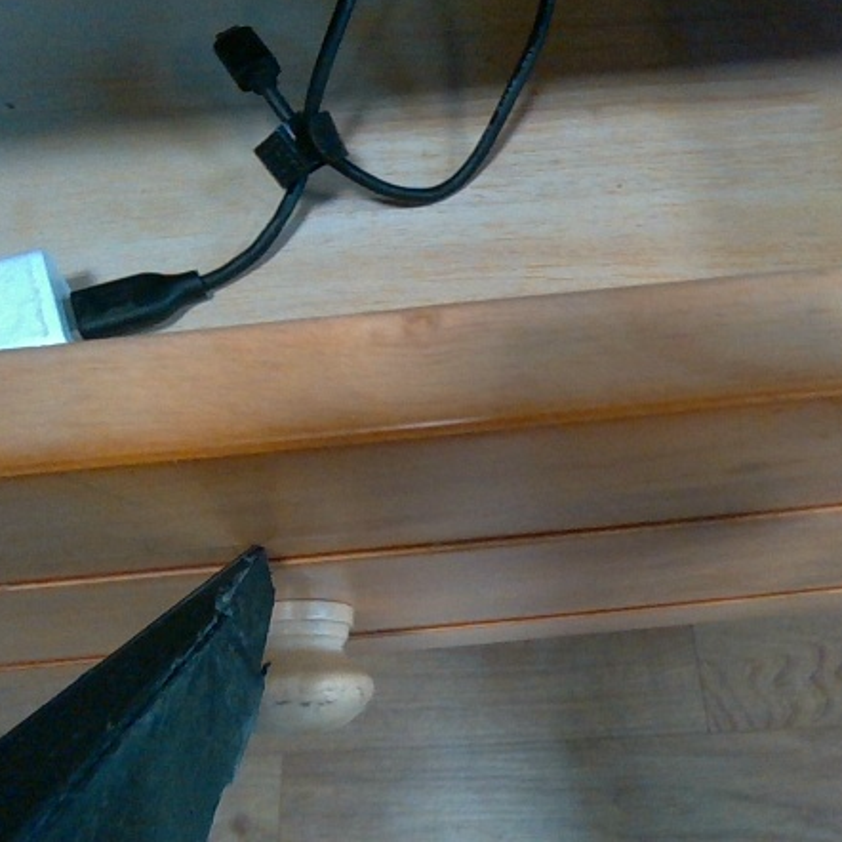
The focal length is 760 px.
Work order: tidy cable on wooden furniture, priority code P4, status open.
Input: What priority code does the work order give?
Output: The work order gives priority code P4.
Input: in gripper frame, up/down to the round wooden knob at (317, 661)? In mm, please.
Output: 29 mm down in the tool frame.
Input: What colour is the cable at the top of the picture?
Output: The cable is black.
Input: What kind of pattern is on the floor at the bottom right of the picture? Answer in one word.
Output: Woodgrain
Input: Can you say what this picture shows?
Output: It shows a wooden piece of furniture seen from above, with a black cable plugged into a white object on top, a round knob on its front, a dark pointed gripper part at the lower left and a wood-look floor below.
